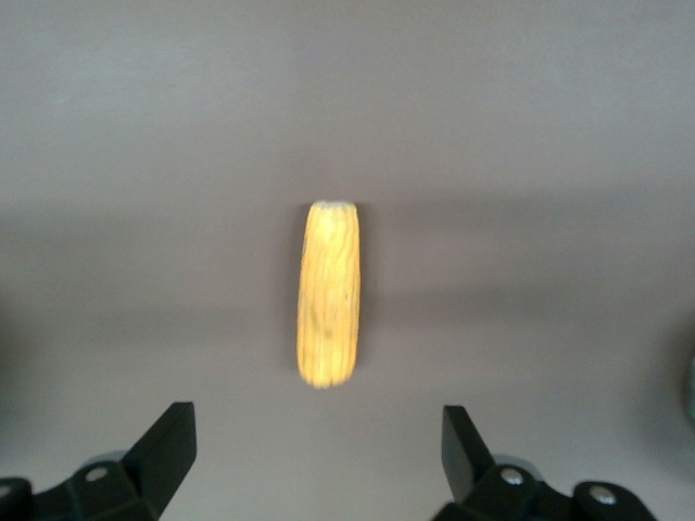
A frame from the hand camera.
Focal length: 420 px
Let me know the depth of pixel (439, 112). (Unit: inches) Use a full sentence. Seen from the camera, pixel (439, 112) lies at a depth of 12.8 inches.
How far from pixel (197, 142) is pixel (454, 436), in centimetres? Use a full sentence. The real-world distance between pixel (454, 436) and pixel (197, 142) is approximately 29.2 centimetres.
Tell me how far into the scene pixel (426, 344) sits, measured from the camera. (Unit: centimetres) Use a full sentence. The distance between the lens and pixel (426, 344) is 38.7 centimetres.
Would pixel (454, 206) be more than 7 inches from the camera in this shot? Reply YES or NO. YES.
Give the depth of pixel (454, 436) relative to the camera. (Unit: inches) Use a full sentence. Pixel (454, 436) sits 5.1 inches from the camera.
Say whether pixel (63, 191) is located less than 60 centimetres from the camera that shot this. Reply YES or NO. YES.
